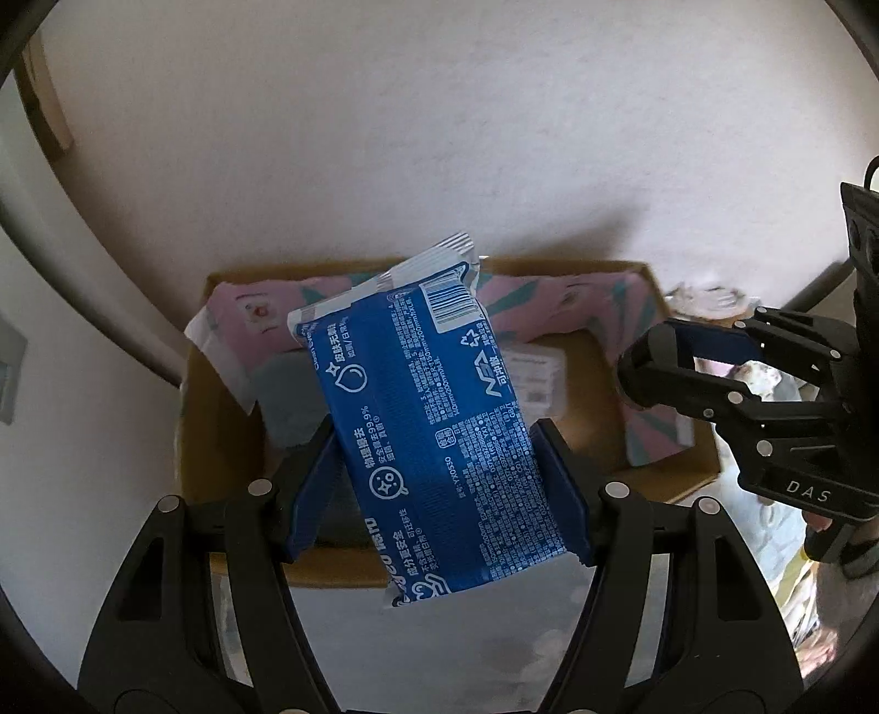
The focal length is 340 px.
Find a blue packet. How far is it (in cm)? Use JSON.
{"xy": [432, 432], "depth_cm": 10.1}
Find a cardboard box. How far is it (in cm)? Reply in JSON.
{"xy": [221, 442], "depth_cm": 18.1}
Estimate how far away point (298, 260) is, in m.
0.187
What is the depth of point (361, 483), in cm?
9.8
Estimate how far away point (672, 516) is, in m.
0.064
